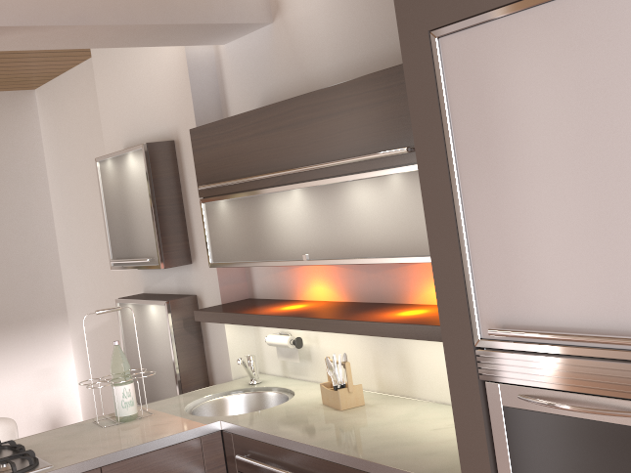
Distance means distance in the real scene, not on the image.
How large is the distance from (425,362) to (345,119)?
0.94 metres

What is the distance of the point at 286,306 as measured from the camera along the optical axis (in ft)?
11.7

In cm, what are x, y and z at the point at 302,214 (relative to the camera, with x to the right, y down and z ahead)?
(-5, -8, 309)

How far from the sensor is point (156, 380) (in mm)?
4261

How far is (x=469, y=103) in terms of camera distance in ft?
6.67

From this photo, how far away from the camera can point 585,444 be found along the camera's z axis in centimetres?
191

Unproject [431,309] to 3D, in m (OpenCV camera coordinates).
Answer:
(0.39, 0.24, 2.98)

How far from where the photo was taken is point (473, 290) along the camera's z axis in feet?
6.91

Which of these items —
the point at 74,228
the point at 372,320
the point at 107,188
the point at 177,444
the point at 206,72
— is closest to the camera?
the point at 372,320

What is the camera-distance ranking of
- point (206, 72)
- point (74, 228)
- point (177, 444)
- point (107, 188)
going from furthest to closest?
point (74, 228) → point (107, 188) → point (206, 72) → point (177, 444)

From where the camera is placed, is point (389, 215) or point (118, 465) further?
point (118, 465)

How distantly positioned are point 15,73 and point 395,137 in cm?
341

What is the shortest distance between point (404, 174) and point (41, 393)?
4080 mm

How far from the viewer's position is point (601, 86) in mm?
1757

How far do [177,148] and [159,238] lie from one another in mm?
443

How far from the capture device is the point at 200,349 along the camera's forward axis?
414 cm

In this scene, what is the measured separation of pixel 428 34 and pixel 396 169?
25.2 inches

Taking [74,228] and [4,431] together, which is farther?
[74,228]

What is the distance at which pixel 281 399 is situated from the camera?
3.67 metres

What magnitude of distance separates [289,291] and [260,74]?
95 cm

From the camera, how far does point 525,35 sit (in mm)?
1879

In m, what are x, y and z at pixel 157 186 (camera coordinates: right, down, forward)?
(-0.74, -0.24, 4.03)

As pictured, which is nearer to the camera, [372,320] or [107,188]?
[372,320]
